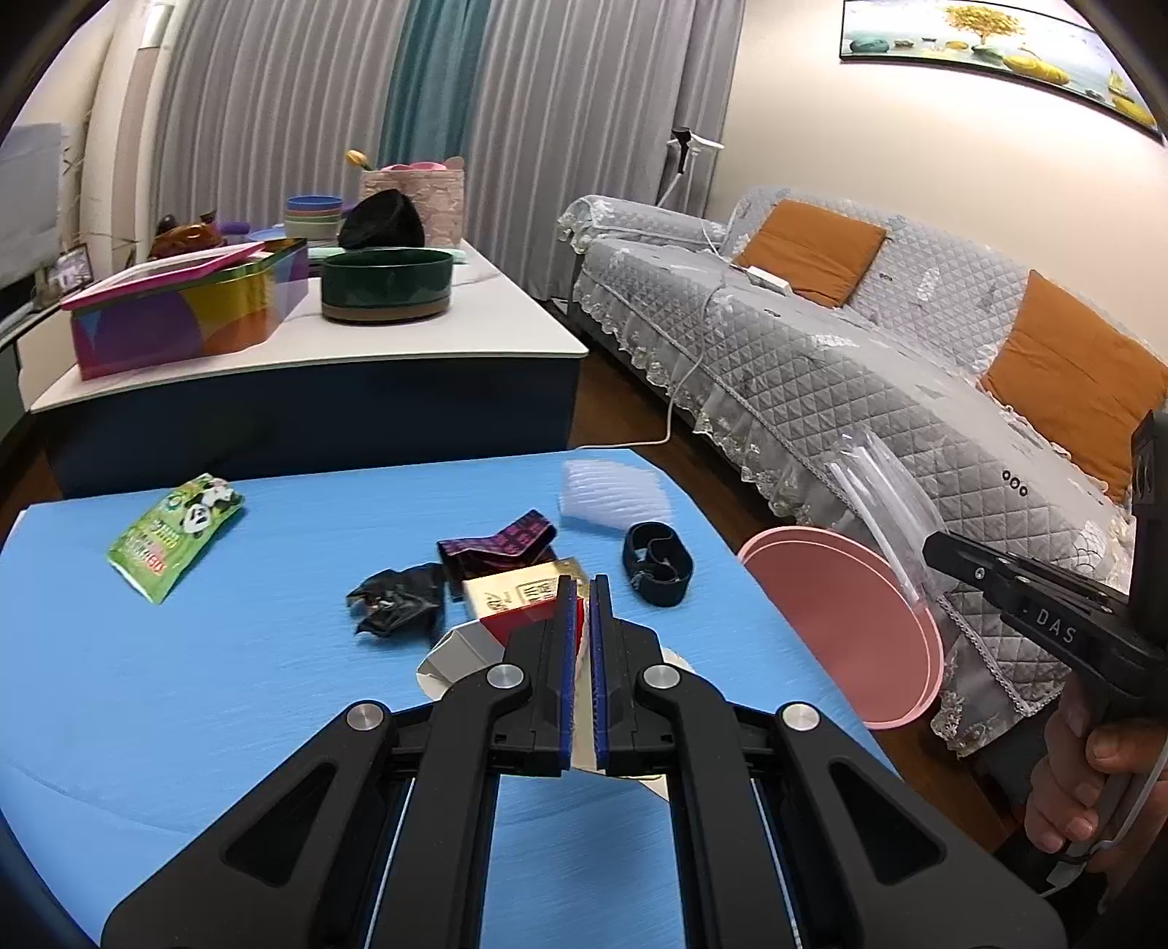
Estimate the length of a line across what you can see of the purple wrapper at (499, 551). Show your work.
Real size ≈ 7.7 cm
Edges: (445, 570), (556, 533)
Size in the image = √((556 − 445)² + (570 − 533)²) = 117 px
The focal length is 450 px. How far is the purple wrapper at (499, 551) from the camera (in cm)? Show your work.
Depth = focal length × real size ÷ size in the image = 450 × 7.7 ÷ 117 = 29.6 cm
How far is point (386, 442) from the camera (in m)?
0.361
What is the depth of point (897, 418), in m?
0.586
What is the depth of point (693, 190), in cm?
204.1
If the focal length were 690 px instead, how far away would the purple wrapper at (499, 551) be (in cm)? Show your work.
Depth = focal length × real size ÷ size in the image = 690 × 7.7 ÷ 117 = 45.4 cm
